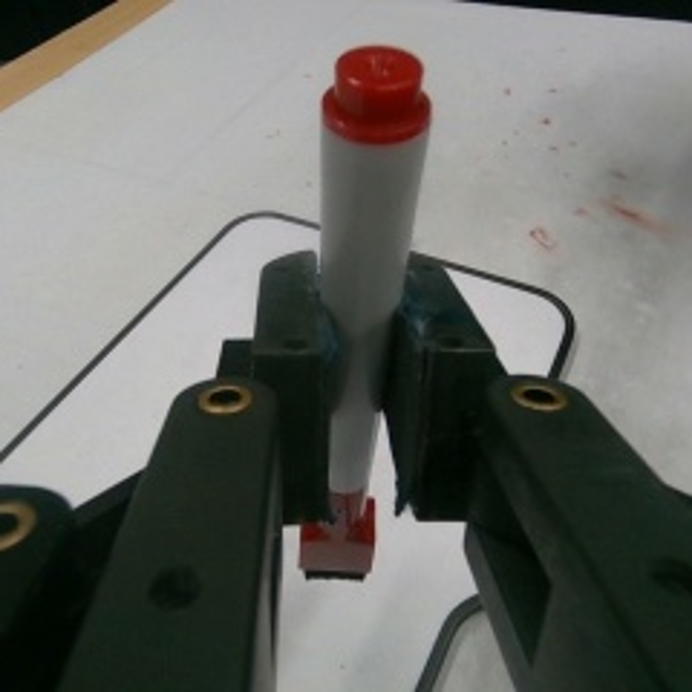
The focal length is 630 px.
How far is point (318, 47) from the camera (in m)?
0.43
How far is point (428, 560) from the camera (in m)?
0.18
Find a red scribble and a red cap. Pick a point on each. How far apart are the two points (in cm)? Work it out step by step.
Red scribble: pixel (540, 237), depth ≈ 28.0 cm
Red cap: pixel (376, 102), depth ≈ 6.9 cm
Difference in the image plane ≈ 9.7 cm
Depth difference = 28.0 - 6.9 = 21.1 cm
Total distance = √(difference in the image plane² + depth difference²) = √(9.7² + 21.1²) = 23.2 cm
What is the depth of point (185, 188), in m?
0.33
